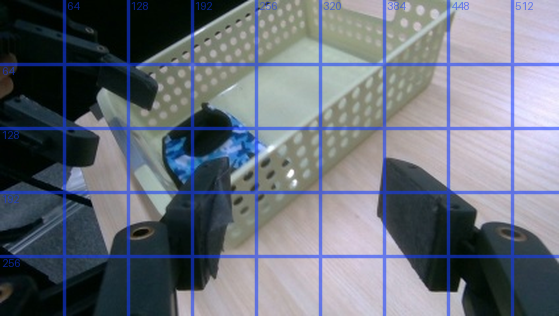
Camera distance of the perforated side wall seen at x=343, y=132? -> approx. 0.245 m
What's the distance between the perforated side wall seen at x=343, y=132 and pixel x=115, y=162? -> approx. 0.274 m
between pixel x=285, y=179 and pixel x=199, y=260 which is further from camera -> pixel x=285, y=179
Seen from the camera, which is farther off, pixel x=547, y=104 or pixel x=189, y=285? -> pixel x=547, y=104
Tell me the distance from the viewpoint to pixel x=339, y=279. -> approx. 0.207 m
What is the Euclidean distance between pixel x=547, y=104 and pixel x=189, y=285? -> approx. 0.331 m
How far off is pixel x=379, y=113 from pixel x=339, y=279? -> approx. 0.151 m
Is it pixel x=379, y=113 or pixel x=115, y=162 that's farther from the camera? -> pixel x=115, y=162
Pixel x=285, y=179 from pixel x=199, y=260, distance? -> approx. 0.159 m
